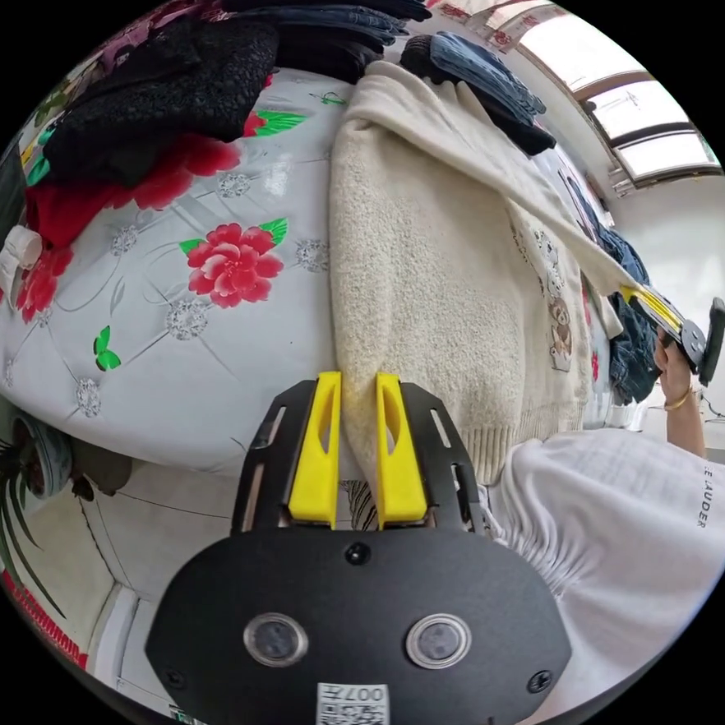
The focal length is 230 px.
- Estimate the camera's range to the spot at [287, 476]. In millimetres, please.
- Its depth is about 67 mm.
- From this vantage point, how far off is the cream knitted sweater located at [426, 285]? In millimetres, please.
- About 200 mm.
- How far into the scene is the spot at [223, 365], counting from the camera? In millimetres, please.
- It's roughly 146 mm from the lens.
